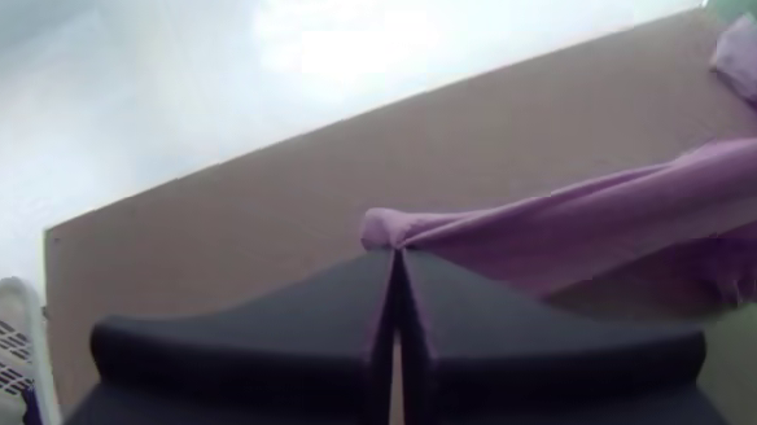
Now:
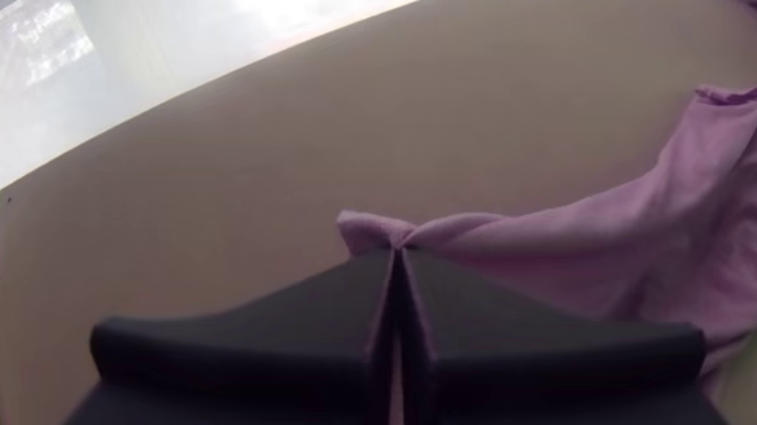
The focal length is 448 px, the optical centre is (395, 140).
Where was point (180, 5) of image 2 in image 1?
[226, 51]
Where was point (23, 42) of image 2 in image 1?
[65, 76]
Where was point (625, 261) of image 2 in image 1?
hidden
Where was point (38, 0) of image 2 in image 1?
[81, 39]
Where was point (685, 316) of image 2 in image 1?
hidden
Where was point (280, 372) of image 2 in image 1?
on the gripper
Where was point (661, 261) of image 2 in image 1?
hidden
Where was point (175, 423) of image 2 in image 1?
on the gripper
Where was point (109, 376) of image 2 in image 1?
on the gripper
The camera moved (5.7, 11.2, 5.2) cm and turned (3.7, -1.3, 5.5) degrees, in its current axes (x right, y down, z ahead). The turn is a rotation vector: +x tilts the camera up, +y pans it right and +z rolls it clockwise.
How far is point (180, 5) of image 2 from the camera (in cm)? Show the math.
Same point in image 1: (226, 51)
Lens distortion: too large to triangulate
Depth by eye ≈ 50.5 cm
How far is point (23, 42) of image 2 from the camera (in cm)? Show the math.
Same point in image 1: (65, 76)
Lens distortion: too large to triangulate
Depth by eye ≈ 40.7 cm
